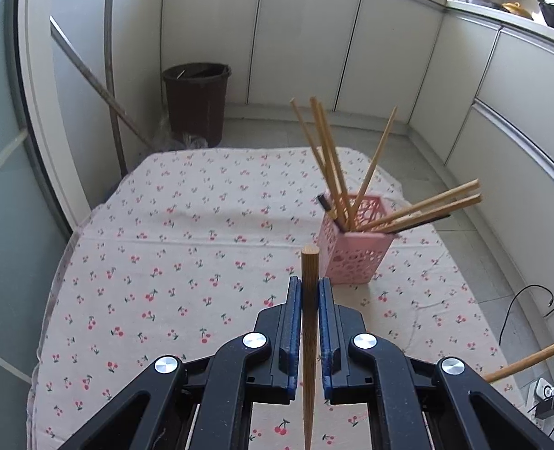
Of point (321, 293) and point (465, 304), the camera is farther from point (465, 304).
Going straight from point (196, 403) to point (484, 295) covers 88.6 centimeters.
The range offset of point (331, 57) beyond point (196, 403) is 96.1 centimeters.
Comparing how far point (289, 70) and point (356, 166) are from the camera, the farther is point (289, 70).
Along the camera's viewing axis, point (484, 295) is 66.1 centimeters out.
